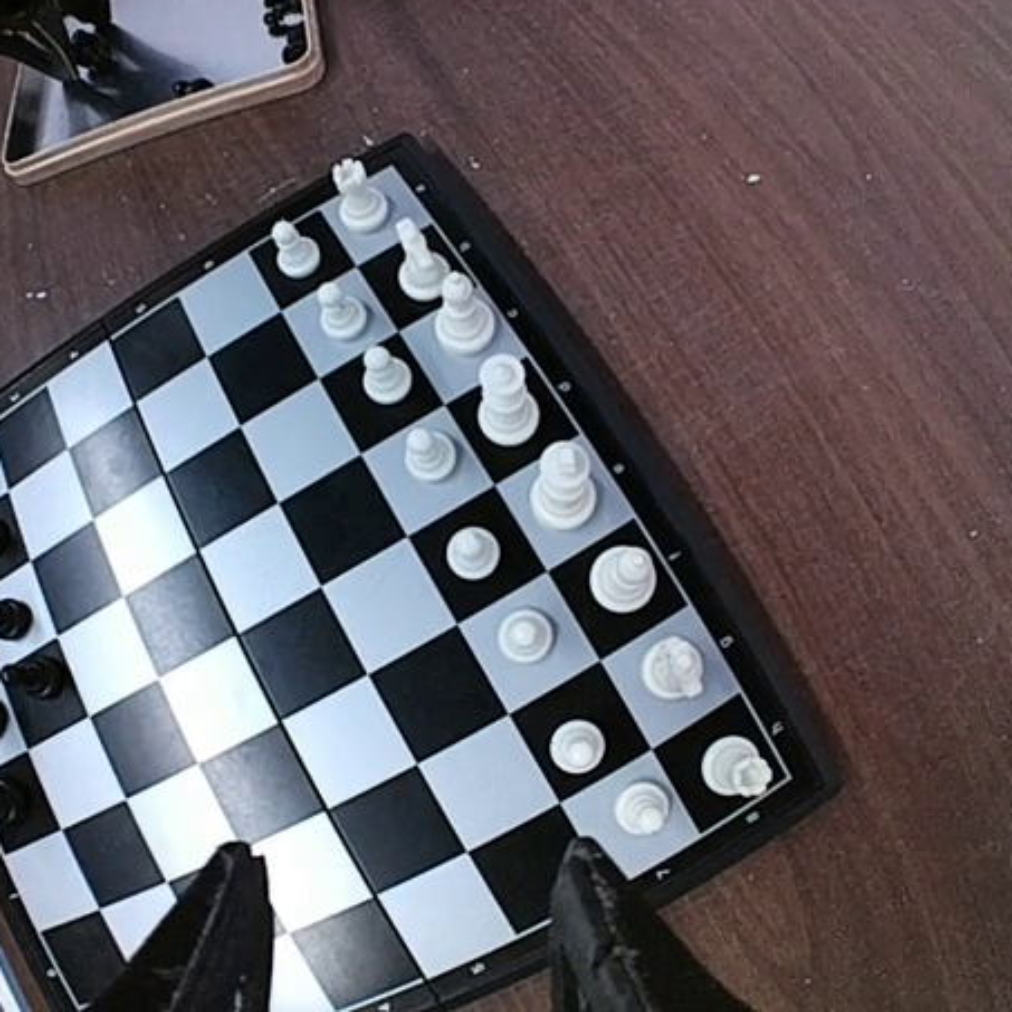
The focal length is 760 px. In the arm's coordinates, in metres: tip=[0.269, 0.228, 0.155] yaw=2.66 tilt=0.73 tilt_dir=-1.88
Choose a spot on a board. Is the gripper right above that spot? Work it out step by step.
Board: pixel (298, 689)
Going straight down, the gripper lands at: (476, 781)
Offset right in the picture: about -0.055 m
Offset up in the picture: about 0.029 m
Picture right, in the arm's axes = (cos(yaw), sin(yaw)) = (cos(2.66), sin(2.66)) = (-0.886, 0.463)
Picture up, in the arm's axes = (-sin(yaw), cos(yaw)) = (-0.463, -0.886)
Move = offset right * picture right + offset up * picture up = -0.055 * (-0.886, 0.463) + 0.029 * (-0.463, -0.886) = (0.035, -0.051) m
Target = tip + move = (0.269, 0.228) + (0.035, -0.051) = (0.304, 0.177) m
Length of the move = sqrt(0.035^2 + (-0.051)^2) = 0.062 m
Lined up (within 0.02 m)? 0.062 >= 0.02, so no
